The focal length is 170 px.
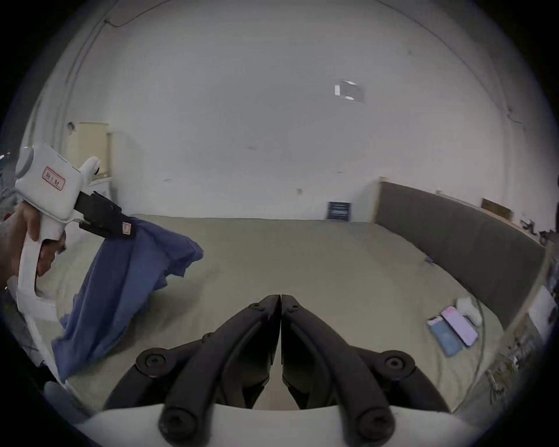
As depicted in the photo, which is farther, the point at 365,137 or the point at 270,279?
the point at 365,137

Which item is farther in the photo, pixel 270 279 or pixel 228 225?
pixel 228 225

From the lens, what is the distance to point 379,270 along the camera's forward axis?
0.519 m

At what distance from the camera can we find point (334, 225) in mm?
1026

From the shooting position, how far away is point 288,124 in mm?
948

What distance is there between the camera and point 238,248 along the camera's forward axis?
26.69 inches

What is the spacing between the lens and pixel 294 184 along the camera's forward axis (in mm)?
1087

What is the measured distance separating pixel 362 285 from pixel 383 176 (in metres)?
1.046

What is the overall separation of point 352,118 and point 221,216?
46.17 inches

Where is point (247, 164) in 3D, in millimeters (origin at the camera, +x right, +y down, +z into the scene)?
(-209, -385, 1012)

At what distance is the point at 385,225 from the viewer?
86.0 centimetres

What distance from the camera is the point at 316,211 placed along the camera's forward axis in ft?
3.829

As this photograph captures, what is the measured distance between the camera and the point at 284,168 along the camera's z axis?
3.428ft

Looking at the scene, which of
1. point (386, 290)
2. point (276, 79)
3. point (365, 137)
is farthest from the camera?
point (365, 137)

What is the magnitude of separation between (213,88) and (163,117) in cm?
40.4

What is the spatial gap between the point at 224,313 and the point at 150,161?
1.193 metres

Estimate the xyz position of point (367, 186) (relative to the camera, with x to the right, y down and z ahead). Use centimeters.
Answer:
(67.6, -28.5, 113.8)

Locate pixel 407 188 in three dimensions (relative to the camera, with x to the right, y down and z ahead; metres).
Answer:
(0.671, -0.185, 0.691)

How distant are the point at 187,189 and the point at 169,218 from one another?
0.264 m

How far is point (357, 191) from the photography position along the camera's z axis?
114.3cm

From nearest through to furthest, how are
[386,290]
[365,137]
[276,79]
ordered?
[386,290] → [276,79] → [365,137]

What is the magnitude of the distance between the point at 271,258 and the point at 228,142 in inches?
31.37

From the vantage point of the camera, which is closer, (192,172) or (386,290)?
(386,290)
